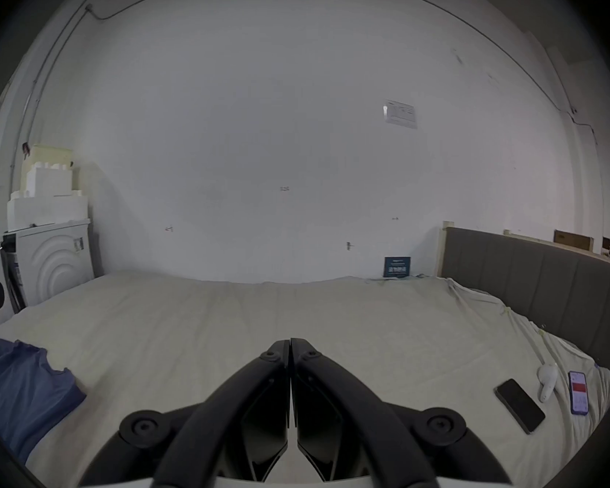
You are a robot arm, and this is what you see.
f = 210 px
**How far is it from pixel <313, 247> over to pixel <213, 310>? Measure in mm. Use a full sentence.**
The real-world distance between pixel <313, 247> and pixel <213, 310> is approximately 601 mm.

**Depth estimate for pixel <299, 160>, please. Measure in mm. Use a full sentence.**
Measured from the camera, pixel <299, 160> is 1011 mm away.

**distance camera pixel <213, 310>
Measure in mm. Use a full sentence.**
In this image, the depth of pixel <213, 310> is roughly 657 mm.

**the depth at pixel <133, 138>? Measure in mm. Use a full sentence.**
From the viewpoint of this photo, pixel <133, 138> is 873 mm away.

